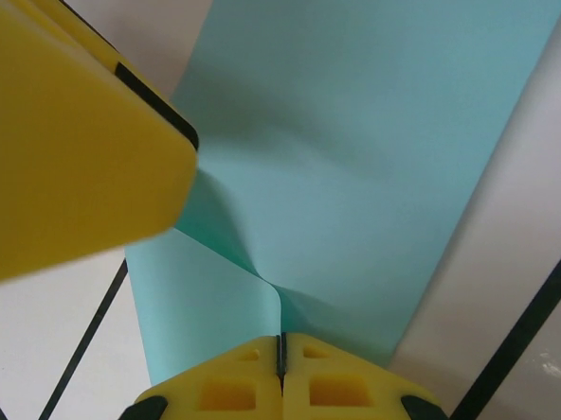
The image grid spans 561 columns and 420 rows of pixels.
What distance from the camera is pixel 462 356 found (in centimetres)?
8.0

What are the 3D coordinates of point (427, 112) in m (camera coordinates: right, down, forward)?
(0.035, -0.023, 0.090)

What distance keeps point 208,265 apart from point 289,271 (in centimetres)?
2.6

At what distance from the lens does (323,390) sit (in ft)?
0.228

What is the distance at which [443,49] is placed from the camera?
0.091m

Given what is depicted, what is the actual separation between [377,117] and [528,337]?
0.059 m

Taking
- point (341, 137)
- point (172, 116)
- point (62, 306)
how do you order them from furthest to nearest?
1. point (62, 306)
2. point (341, 137)
3. point (172, 116)

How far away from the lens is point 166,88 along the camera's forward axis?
126 mm

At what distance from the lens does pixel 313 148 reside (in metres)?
0.101

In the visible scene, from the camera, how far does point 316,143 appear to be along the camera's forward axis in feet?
0.331

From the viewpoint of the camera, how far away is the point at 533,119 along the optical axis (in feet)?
0.266

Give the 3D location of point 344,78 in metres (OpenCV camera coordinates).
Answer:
(0.017, -0.035, 0.100)

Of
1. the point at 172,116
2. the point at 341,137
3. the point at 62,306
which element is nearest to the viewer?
the point at 172,116

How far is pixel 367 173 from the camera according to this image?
0.094m

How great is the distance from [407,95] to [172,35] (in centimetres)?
8.2

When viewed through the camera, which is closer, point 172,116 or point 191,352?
point 172,116

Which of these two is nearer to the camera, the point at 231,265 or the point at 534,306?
the point at 534,306

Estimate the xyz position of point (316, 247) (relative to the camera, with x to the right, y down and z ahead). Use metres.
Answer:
(0.009, 0.010, 0.097)

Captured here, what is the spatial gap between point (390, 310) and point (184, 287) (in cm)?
6.0

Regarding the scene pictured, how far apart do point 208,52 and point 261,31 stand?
0.062 feet

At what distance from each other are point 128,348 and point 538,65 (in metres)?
0.134

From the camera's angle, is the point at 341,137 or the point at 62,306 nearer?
the point at 341,137

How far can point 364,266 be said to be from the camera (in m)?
0.091
